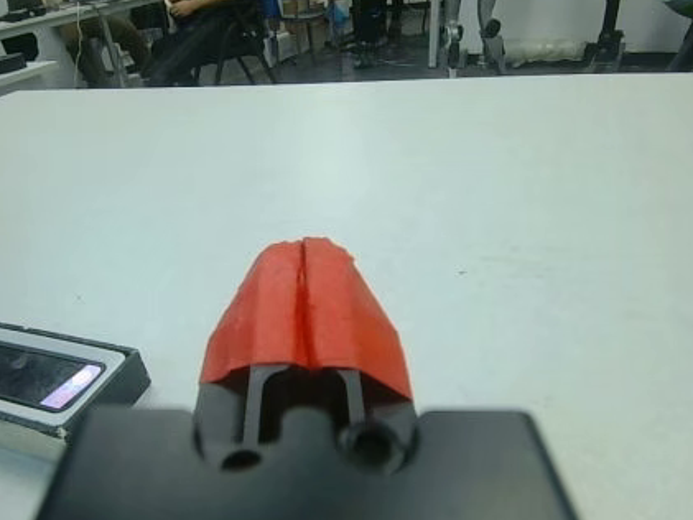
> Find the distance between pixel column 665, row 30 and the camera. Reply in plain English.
The depth is 97.5 in.
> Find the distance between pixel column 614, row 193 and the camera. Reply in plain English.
The depth is 14.1 in.
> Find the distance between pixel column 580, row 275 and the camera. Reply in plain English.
The depth is 10.6 in.
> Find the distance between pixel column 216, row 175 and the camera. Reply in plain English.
The depth is 17.5 in.
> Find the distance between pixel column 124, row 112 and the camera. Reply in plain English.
The depth is 26.8 in.
